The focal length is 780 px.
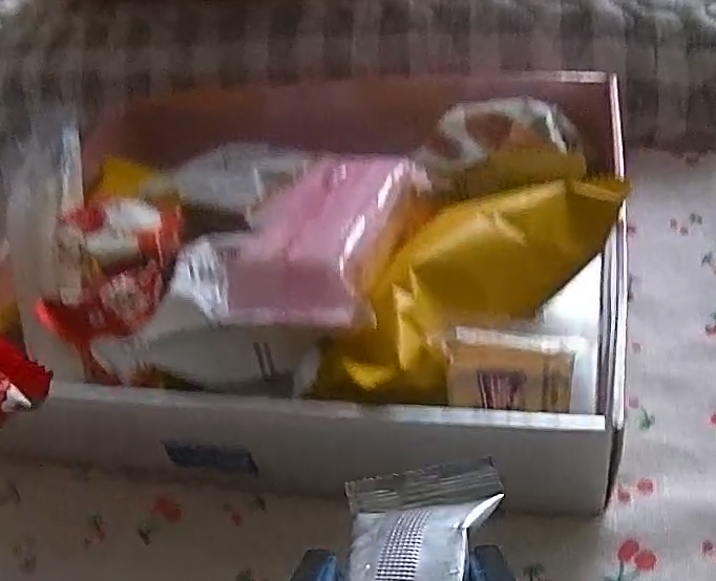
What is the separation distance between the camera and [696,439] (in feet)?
0.79

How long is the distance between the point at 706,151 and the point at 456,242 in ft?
0.60

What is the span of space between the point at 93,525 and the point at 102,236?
0.337 feet

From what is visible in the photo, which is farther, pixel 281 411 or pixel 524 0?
pixel 524 0

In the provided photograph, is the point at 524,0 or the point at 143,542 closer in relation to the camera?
the point at 143,542

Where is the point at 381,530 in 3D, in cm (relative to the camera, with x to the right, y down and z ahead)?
(0.4, 4.1, 13.1)

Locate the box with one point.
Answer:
(403,457)

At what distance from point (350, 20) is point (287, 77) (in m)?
0.04

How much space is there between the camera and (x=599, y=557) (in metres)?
0.22

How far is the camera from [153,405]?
23.4 cm

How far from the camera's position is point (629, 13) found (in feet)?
1.17

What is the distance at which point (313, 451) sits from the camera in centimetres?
23.1

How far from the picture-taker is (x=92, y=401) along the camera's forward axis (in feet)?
0.79

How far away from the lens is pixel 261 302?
8.95 inches

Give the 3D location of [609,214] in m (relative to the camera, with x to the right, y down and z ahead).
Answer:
(0.085, -0.027, 0.256)

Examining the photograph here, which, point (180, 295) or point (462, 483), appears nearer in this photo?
point (462, 483)

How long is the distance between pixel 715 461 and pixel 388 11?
278 mm

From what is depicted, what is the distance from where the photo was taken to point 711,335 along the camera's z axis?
0.890 ft

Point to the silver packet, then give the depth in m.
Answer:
(408, 579), 0.122 m
